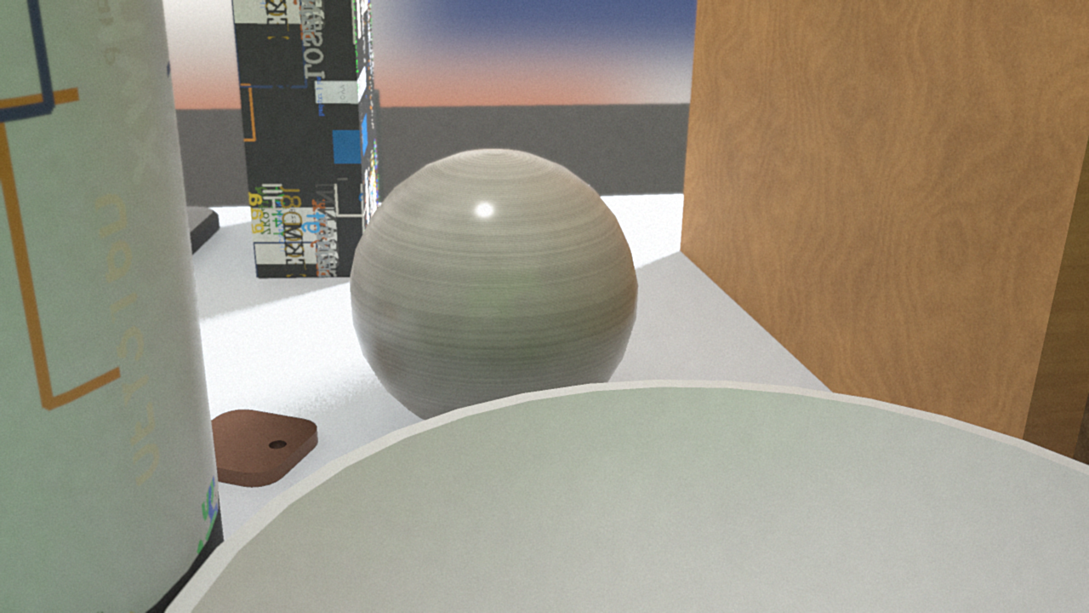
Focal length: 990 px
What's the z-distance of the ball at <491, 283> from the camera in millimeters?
199 millimeters.
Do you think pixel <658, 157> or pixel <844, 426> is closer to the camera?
Pixel <844, 426>.
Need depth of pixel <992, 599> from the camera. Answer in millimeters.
153 millimeters.
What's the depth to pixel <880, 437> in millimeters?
168 millimeters.
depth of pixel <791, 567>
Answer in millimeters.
167 millimeters.
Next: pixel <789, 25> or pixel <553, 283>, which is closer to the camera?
Pixel <553, 283>.
